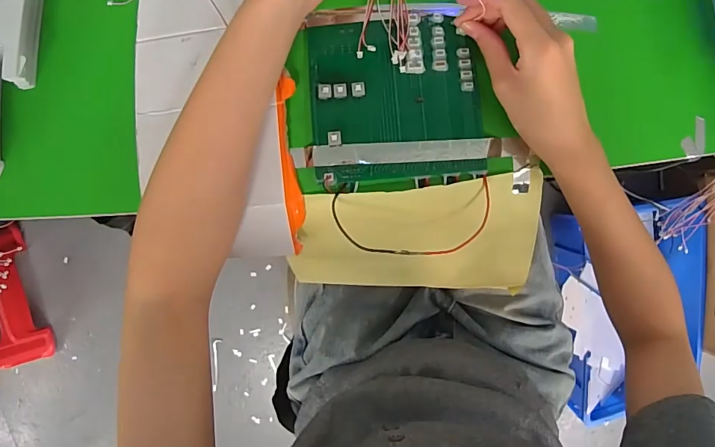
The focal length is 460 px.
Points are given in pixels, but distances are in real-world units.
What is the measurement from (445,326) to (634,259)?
21.8 cm

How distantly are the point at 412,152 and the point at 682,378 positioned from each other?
0.285m

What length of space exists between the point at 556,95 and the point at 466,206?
10.1 centimetres

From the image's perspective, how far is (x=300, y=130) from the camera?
31.3 cm

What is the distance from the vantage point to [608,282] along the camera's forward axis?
0.320 meters

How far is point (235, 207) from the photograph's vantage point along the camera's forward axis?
0.290 metres

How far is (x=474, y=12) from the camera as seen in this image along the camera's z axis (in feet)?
0.932

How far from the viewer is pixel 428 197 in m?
0.317

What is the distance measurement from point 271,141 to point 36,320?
110.5 centimetres

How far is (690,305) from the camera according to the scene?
36.60 inches

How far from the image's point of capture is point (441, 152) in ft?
1.015

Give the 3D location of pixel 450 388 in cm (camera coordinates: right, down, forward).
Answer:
(7.7, 14.7, 38.1)

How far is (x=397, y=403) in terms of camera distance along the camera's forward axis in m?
0.377

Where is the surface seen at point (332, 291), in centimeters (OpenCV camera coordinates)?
(-2.7, 7.3, 49.0)

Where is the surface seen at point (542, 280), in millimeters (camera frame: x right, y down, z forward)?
(190, 65, 452)

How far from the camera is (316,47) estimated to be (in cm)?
30.7
